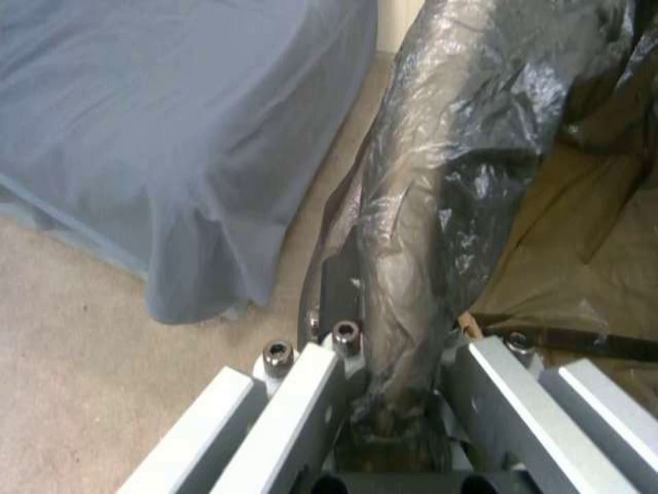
Prompt: From where the camera sits, does the surface at (313, 94) lie nearer than the surface at (157, 159)? (yes/no)
Response: no

Prompt: Does the surface at (107, 344) or the surface at (97, 216) sit farther from the camera?
Response: surface at (107, 344)

Prompt: The surface at (223, 359) is how far from the camera? In cm, please. Leave out the unit.
Response: 56.0

Prompt: How far back from the lens is the surface at (204, 175)? In cm, please. Leave out the unit.
Response: 36.7

Prompt: please estimate depth for the surface at (160, 278)
In cm, please. Leave out the unit.
Response: 39.1

Prompt: Checking: how far is the surface at (107, 344) from the surface at (313, 94)? In cm, please. Leave out the unit.
Response: 48.6

